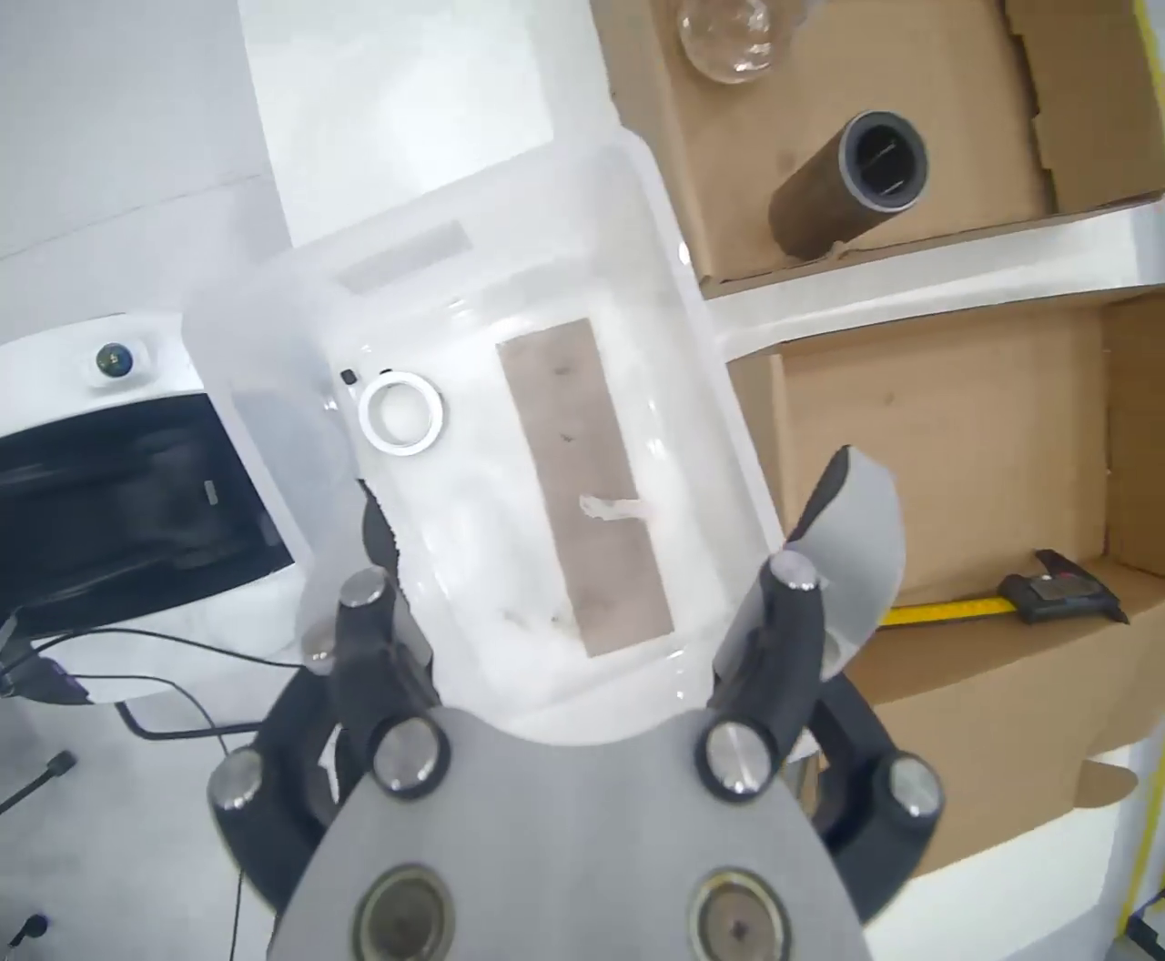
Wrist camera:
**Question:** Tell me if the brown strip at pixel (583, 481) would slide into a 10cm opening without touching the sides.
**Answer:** yes

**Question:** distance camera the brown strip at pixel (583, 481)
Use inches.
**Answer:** ~10.9in

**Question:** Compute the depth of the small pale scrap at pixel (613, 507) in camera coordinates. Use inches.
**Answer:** ~11.1in

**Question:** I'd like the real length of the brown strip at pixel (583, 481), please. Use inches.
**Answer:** ~8.4in

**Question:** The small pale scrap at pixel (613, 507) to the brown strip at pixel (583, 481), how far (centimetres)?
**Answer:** ~2.6cm

